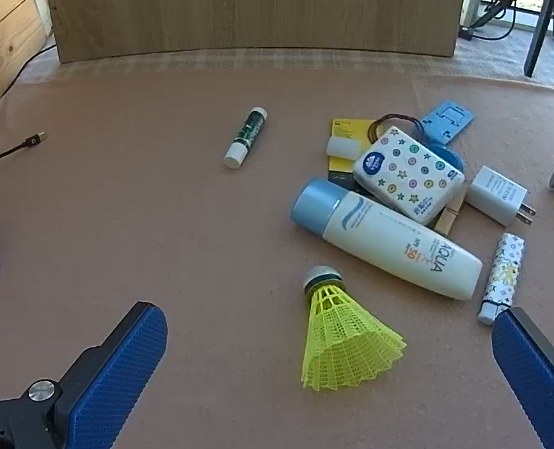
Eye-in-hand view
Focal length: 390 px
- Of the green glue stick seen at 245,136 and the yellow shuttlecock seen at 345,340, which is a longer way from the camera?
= green glue stick
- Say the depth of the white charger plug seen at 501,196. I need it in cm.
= 28.4
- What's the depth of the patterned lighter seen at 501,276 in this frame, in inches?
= 10.1
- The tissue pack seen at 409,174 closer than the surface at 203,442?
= no
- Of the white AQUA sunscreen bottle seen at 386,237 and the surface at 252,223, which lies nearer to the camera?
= white AQUA sunscreen bottle seen at 386,237
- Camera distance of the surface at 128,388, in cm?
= 9.1
